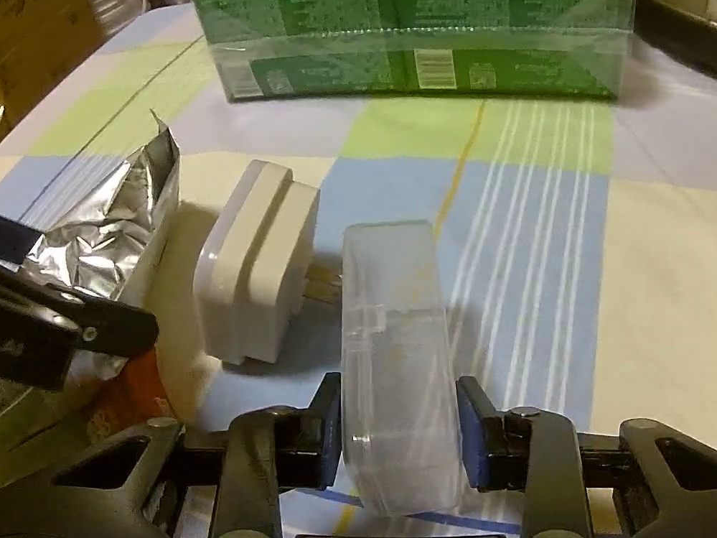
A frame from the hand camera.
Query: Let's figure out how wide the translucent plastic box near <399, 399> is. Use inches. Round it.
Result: 1in.
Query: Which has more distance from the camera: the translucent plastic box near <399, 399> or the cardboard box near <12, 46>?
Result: The cardboard box.
